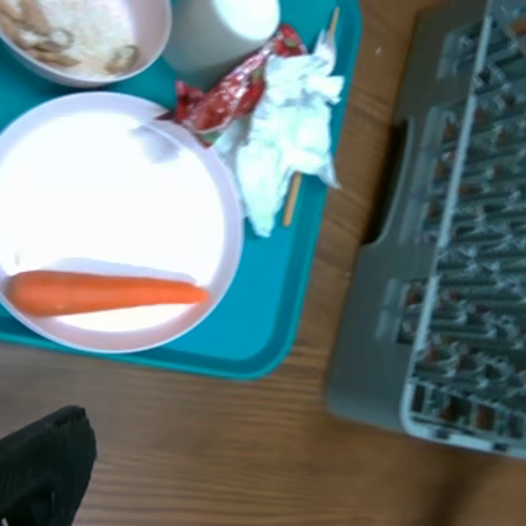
Q1. Looking at the image, how far left or right of the fingertips is the carrot @ 108,292? Roughly is fine. Spell it out.
A1. Left: fourteen centimetres

Q2. how far till the fingertips are even with the carrot @ 108,292
Roughly is fine. Spell it out.
A2. Twenty-one centimetres

